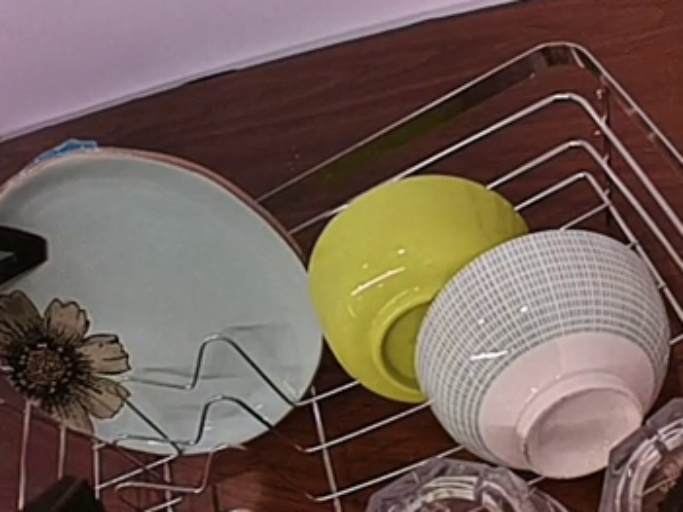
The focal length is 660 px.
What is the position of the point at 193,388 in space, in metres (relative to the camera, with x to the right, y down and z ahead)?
(-0.086, 0.078, 0.374)

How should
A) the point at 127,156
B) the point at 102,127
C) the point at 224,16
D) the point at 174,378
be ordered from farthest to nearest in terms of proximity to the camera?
the point at 102,127
the point at 224,16
the point at 174,378
the point at 127,156

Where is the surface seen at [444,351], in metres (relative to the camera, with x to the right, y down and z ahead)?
(0.040, 0.038, 0.255)

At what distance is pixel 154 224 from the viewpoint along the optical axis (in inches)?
12.49

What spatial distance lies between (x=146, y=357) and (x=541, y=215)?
247 millimetres

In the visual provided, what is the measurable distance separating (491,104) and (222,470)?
1.019ft

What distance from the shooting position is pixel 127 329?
358mm

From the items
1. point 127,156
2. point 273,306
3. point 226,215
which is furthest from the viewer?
point 273,306

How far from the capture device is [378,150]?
1.577 ft

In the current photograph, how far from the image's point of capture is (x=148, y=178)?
0.974 ft

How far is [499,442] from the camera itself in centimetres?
23.9

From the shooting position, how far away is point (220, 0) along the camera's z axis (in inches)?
24.72

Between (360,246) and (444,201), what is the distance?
0.04 metres

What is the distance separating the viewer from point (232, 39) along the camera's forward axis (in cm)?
66.9

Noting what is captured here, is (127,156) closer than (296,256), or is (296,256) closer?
(127,156)

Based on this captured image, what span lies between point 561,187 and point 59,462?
1.365 ft

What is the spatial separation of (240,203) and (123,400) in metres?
0.16

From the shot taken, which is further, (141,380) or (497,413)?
(141,380)

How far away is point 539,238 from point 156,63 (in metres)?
0.60

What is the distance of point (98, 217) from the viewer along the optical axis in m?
0.31

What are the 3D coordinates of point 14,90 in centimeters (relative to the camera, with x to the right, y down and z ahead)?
(-46.7, -22.1, 83.8)

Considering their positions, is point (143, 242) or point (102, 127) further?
point (102, 127)

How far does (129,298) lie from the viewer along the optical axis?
0.35 metres
